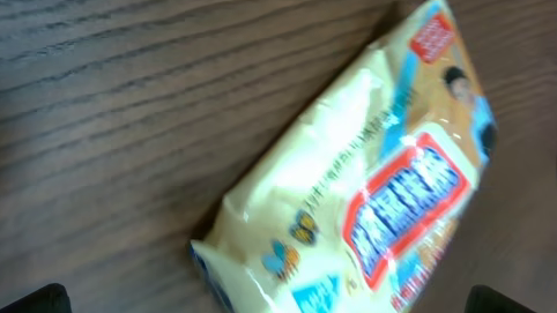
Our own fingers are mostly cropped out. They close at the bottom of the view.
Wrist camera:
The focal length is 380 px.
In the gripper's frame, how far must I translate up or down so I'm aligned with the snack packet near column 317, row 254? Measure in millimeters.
down 36
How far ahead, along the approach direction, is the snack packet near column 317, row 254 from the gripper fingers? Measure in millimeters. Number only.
65
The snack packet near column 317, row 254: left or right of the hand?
right
